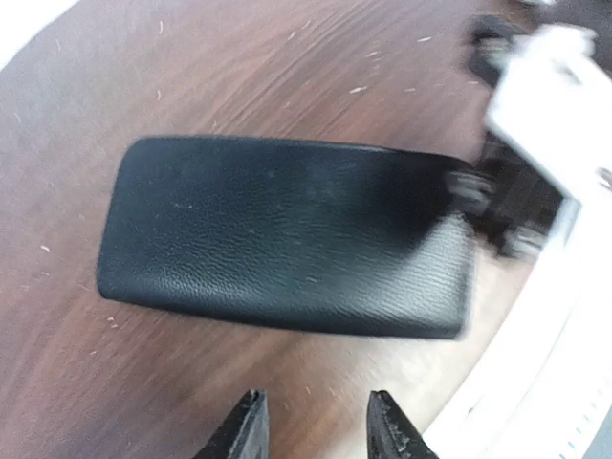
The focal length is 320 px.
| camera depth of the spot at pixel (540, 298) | 0.18 m |
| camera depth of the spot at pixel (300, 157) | 0.18 m |
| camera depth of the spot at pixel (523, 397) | 0.16 m |
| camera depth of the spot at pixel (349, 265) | 0.16 m |
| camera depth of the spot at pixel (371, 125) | 0.22 m |
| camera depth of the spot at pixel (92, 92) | 0.25 m |
